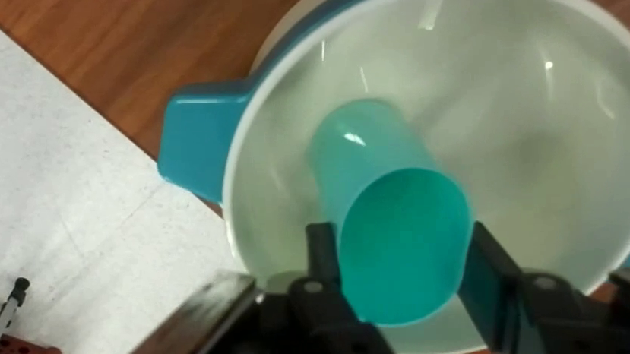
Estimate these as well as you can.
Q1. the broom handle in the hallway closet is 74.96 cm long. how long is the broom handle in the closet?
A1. the broom handle is 74.96 cm long.

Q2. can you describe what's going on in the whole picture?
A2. a dark gripper is at a teal cup, seen from above, over a wide pot with a pale inside and a blue handle. the pot sits on a brown wood-look surface, with a pale, speckled area off to the left. a bit of something reddish and a black-tipped object show in the bottom left corner.

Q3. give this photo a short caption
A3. gripper with a teal cup over a pot

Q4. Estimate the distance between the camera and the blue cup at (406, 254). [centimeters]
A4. 17.7

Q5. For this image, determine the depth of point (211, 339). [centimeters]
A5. 10.3

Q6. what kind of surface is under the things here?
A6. a brown wood-look surface

